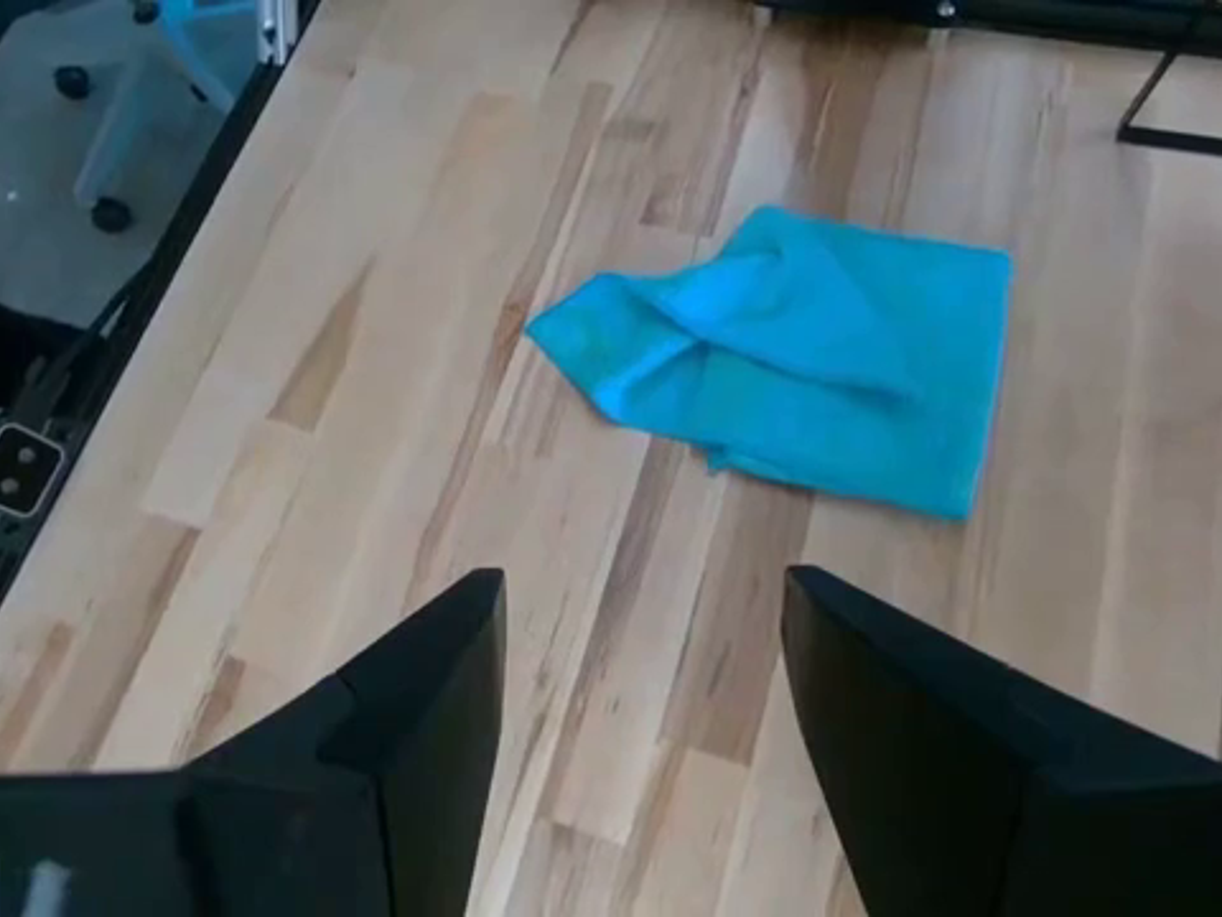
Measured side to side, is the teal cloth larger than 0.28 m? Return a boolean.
false
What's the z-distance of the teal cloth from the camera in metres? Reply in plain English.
Measured from the camera, the teal cloth is 0.419 m away.
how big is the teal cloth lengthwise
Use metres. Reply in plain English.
The object referred to as the teal cloth is roughly 0.231 m long.
